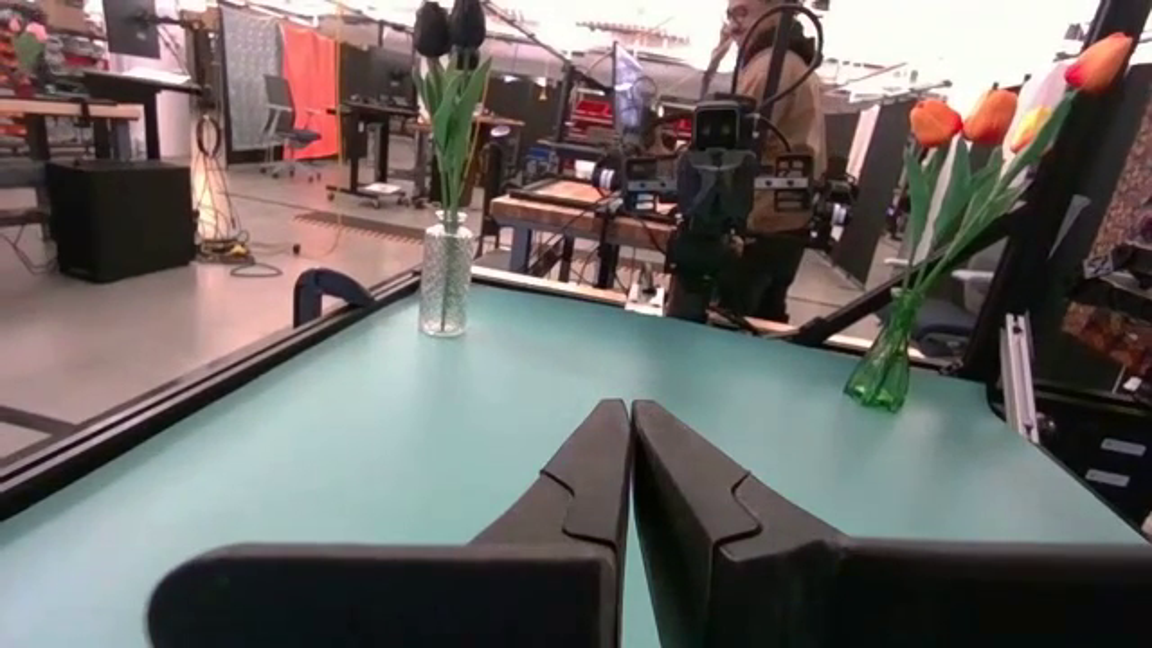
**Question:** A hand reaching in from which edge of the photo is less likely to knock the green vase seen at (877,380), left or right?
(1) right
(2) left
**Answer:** (2) left

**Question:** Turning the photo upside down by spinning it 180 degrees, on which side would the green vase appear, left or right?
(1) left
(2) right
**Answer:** (1) left

